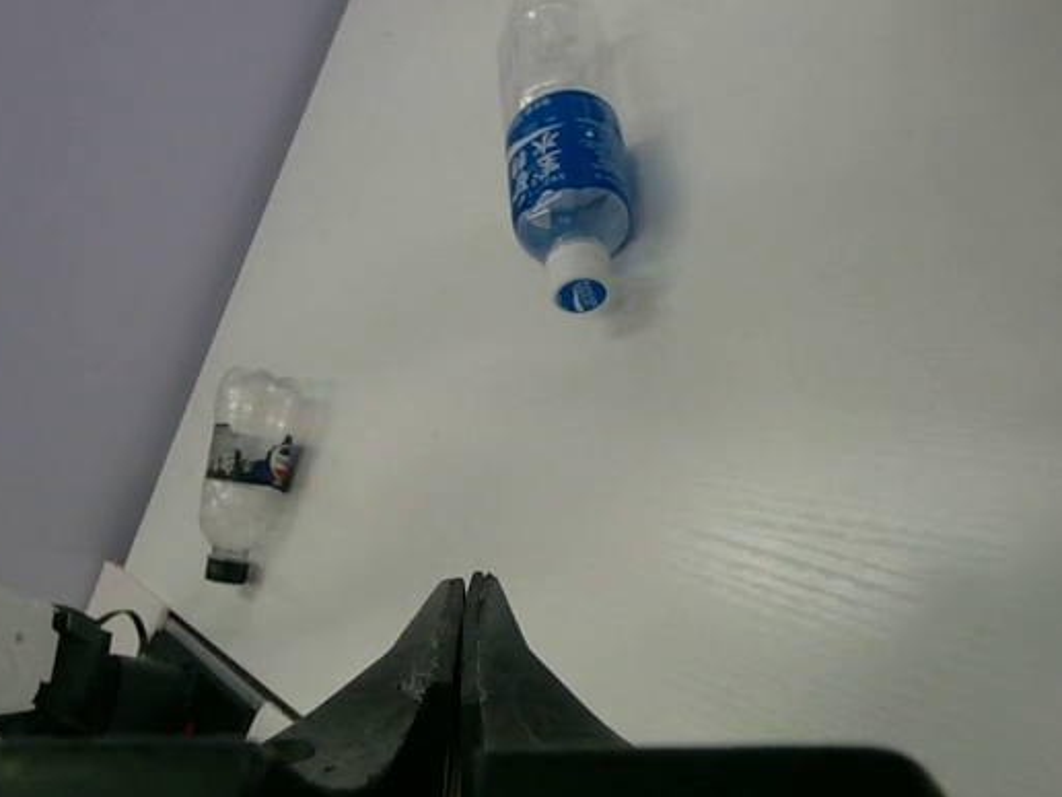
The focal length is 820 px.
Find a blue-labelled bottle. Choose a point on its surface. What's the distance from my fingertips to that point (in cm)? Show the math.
Where the fingertips would meet: pixel (471, 587), depth ≈ 14.9 cm
Blue-labelled bottle: pixel (567, 161), depth ≈ 39.6 cm
Forward = object depth − fingertip depth = 39.6 − 14.9 = 24.7 cm
Right of the fingertips ≈ 3.8 cm
Down from the fingertips ≈ -17.5 cm
Distance = √(forward² + right² + down²) = √(24.7² + 3.8² + (-17.5)²) = 30.5 cm
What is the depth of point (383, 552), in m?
0.49
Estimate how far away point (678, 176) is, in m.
0.41
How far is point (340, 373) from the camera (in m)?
0.60
